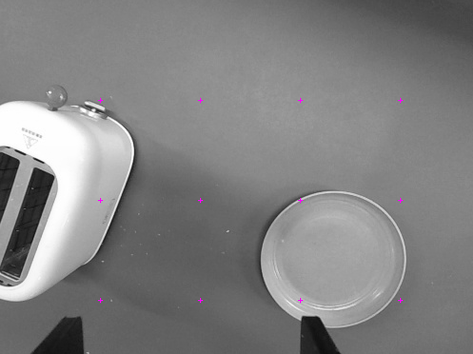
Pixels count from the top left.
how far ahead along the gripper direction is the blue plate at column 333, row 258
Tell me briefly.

About 14.4 inches, forward only.

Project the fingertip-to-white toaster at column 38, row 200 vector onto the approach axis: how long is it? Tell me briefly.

Looks like 10.3 inches.

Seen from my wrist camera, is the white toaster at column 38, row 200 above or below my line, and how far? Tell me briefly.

Roughly 0.8 inches up.

